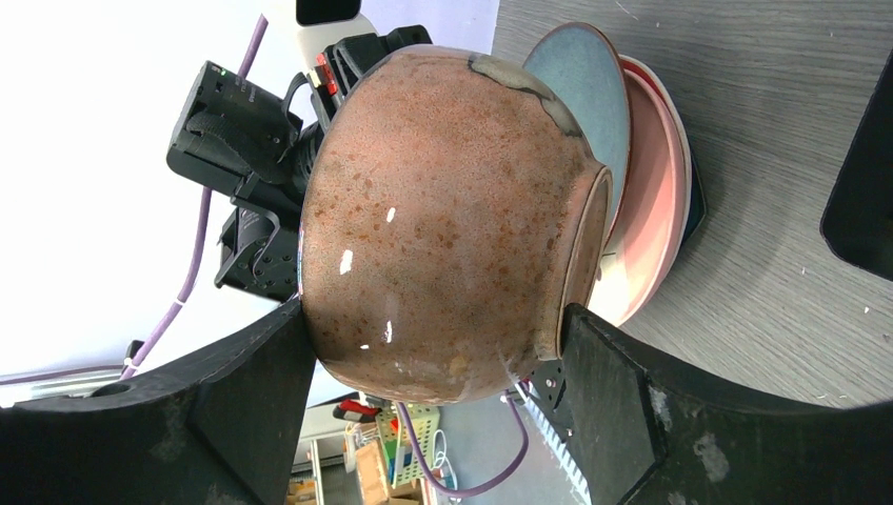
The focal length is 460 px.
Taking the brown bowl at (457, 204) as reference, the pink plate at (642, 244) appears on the right side in the photo.
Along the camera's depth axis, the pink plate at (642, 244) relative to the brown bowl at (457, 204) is farther.
